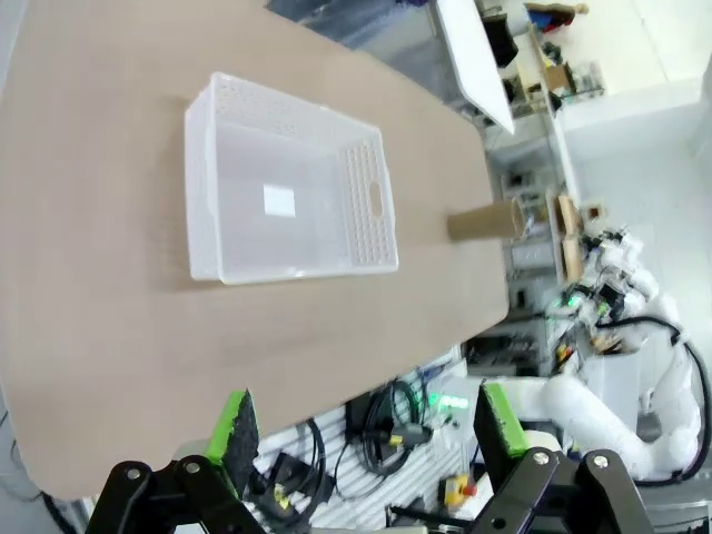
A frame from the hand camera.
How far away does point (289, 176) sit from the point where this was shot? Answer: 20 inches.
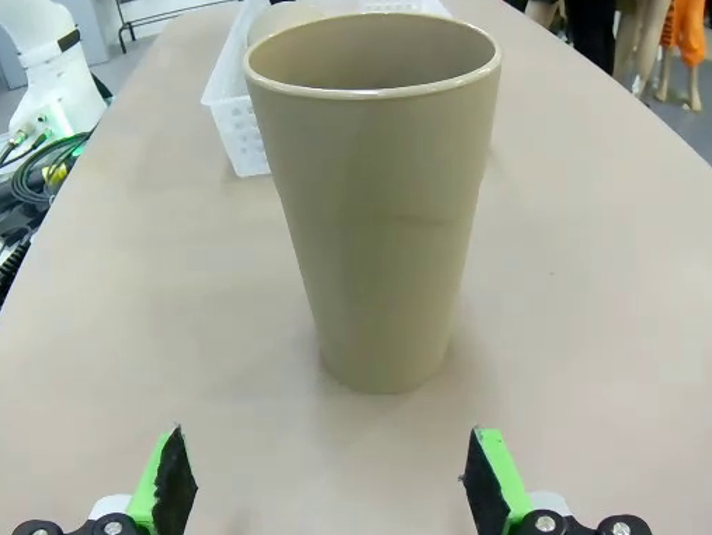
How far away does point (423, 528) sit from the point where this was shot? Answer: 8 inches.
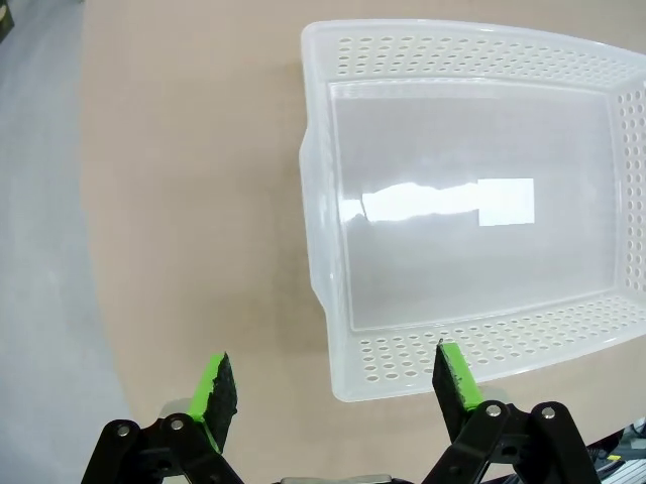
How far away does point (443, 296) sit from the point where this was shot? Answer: 10 inches.
